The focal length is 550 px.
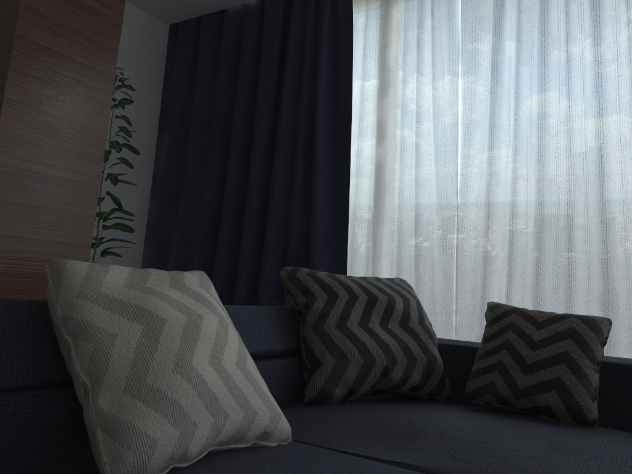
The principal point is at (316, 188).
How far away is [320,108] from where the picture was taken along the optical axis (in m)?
3.23

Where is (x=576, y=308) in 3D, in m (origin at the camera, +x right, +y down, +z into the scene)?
(1.15, 0.53, 2.40)

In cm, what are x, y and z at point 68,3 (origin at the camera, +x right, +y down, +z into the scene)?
(-102, -76, 225)

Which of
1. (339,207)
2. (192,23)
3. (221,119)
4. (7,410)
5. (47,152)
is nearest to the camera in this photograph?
(7,410)

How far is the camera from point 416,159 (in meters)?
2.89

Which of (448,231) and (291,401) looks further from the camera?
(448,231)

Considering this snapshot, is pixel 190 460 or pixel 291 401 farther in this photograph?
pixel 291 401

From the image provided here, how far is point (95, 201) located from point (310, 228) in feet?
4.00

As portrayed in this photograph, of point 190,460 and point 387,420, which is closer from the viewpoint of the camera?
point 190,460

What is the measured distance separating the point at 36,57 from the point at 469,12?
2.14 m

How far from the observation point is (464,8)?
2971mm

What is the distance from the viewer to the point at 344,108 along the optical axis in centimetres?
318

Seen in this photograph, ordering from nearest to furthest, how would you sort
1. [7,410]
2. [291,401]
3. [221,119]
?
[7,410], [291,401], [221,119]

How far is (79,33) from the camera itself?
2285 millimetres

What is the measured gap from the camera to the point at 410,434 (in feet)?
4.53

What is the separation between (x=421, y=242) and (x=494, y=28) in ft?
3.80

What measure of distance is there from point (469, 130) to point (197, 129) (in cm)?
186

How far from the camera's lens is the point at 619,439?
1.43 m

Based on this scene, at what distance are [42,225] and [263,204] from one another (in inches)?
57.7

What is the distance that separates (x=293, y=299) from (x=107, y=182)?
2172mm

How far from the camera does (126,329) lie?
1.04m

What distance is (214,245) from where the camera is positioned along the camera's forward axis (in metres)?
3.53

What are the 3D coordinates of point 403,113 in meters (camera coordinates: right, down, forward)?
(0.48, -0.41, 3.02)
